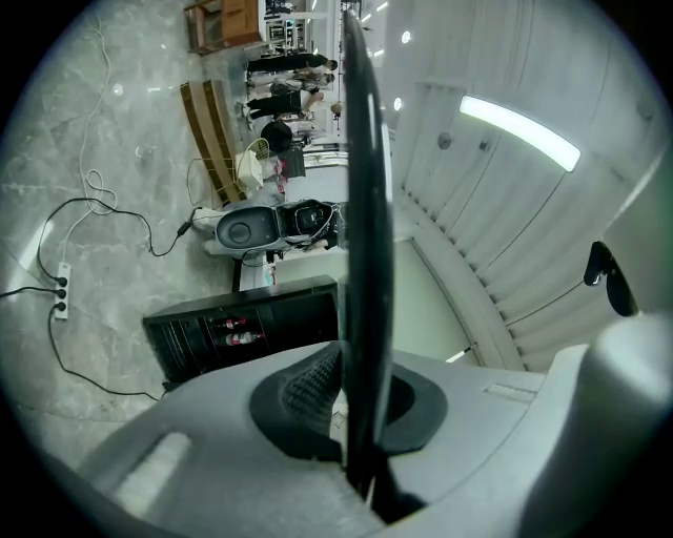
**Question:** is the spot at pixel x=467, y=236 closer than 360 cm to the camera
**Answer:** Yes

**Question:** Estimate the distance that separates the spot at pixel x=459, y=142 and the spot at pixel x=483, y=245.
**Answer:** 129 cm

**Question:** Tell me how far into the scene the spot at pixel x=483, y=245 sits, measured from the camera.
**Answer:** 149 cm

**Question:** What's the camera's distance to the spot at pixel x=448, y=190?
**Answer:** 179 cm

